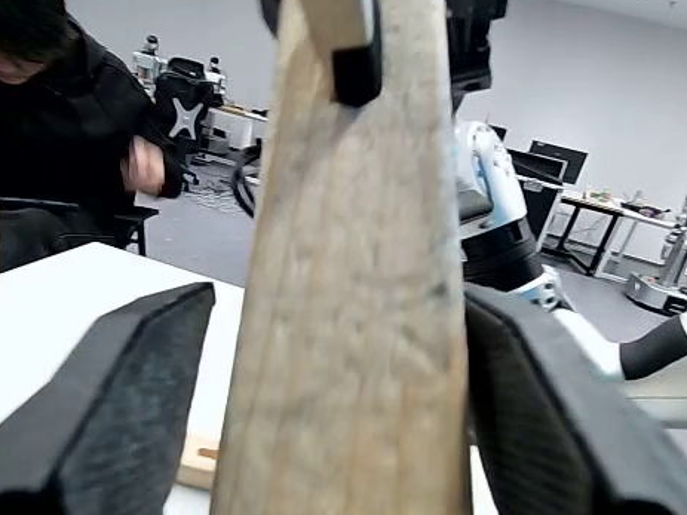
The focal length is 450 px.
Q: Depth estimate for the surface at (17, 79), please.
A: ~84.0 cm
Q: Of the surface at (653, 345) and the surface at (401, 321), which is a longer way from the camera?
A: the surface at (653, 345)
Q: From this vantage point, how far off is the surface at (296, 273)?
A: ~8.5 cm
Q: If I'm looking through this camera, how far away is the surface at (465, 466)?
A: ~7.2 cm
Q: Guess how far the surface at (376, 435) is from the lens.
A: ~7.2 cm
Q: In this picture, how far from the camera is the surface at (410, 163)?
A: ~8.6 cm
